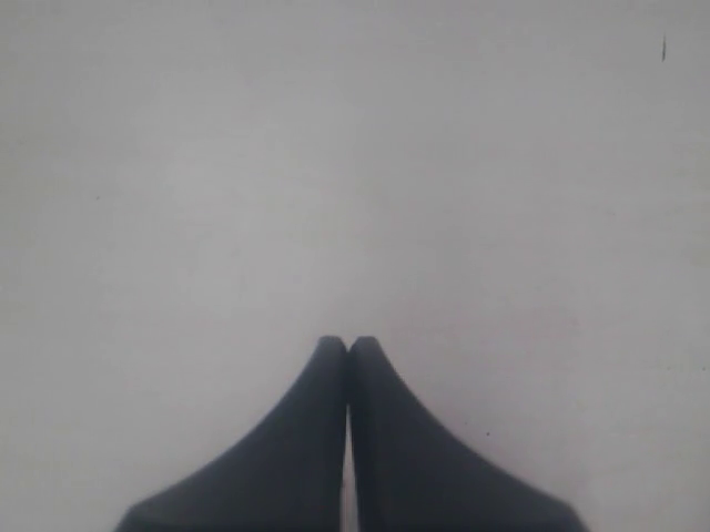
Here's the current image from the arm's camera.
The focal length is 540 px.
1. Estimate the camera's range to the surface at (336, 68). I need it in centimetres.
approx. 38.7 cm
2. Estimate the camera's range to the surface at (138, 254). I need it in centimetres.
approx. 32.8 cm
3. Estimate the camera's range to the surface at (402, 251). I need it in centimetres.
approx. 32.0 cm
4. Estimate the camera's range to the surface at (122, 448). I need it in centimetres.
approx. 27.9 cm
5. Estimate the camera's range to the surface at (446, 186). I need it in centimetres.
approx. 33.8 cm
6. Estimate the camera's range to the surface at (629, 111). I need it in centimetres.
approx. 35.9 cm
